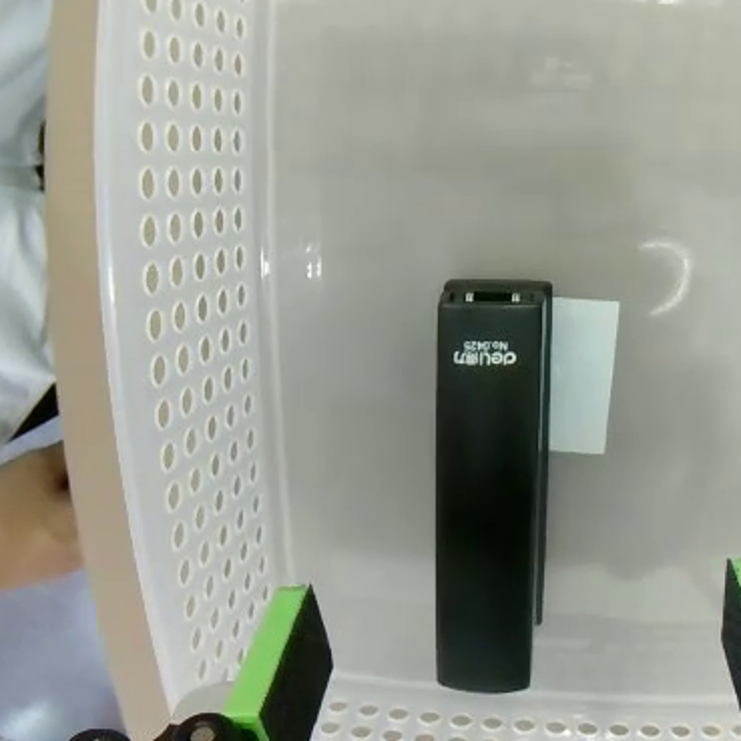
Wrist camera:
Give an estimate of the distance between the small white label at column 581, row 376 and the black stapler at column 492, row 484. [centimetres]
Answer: 5.4 centimetres
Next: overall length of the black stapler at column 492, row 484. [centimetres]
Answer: 11.9 centimetres
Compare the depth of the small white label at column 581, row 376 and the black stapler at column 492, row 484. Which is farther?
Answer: the small white label
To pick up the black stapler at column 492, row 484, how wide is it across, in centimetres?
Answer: 3.0 centimetres
